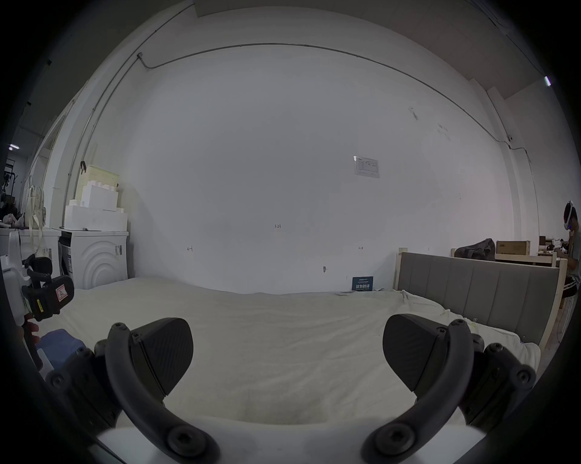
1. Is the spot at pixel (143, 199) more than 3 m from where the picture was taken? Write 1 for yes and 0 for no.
0
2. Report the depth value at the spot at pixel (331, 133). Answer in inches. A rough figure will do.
47 in
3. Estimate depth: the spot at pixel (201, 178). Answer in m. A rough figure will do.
1.14 m
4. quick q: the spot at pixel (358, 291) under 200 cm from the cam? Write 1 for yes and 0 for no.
1
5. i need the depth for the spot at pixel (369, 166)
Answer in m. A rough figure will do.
1.22 m
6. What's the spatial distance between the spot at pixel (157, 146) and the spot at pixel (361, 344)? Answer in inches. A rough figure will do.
77 in
